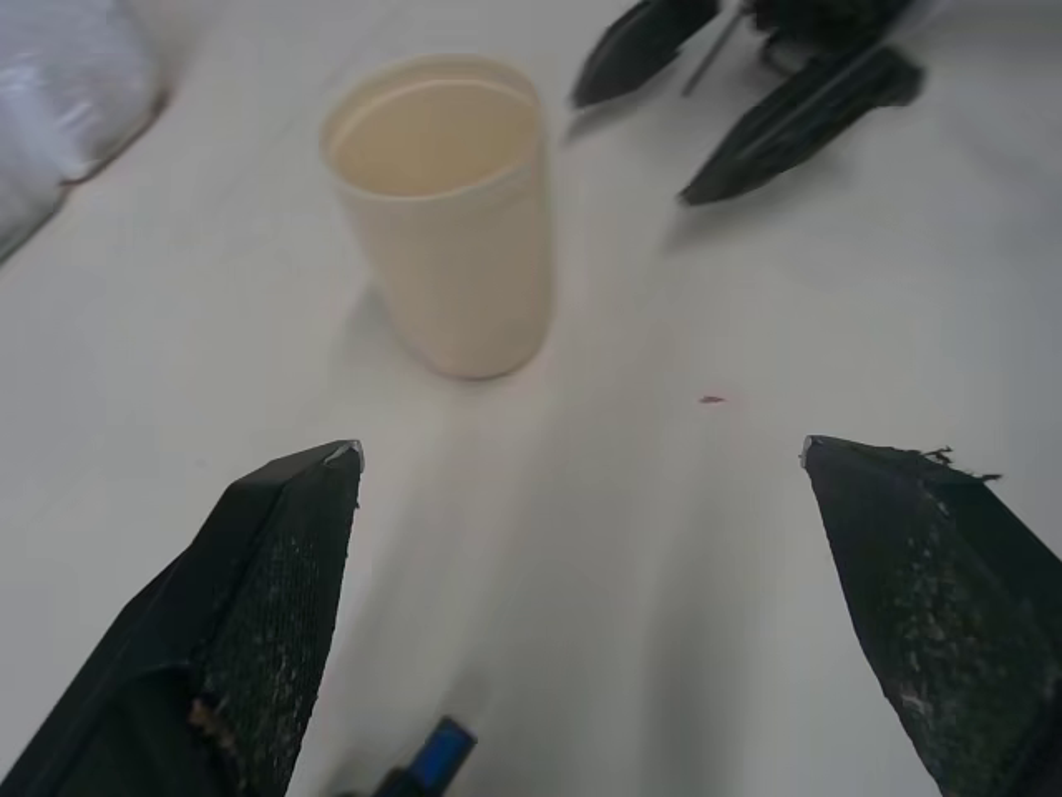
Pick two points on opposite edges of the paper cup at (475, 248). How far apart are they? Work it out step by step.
Physical size: about 9.9 cm
Endpoints: (406, 62), (520, 367)
Apparent size = sqrt((520 - 406)^2 + (367 - 62)^2) = 326 px
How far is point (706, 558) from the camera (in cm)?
18.0
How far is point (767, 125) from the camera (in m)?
0.205
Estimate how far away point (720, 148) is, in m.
0.216
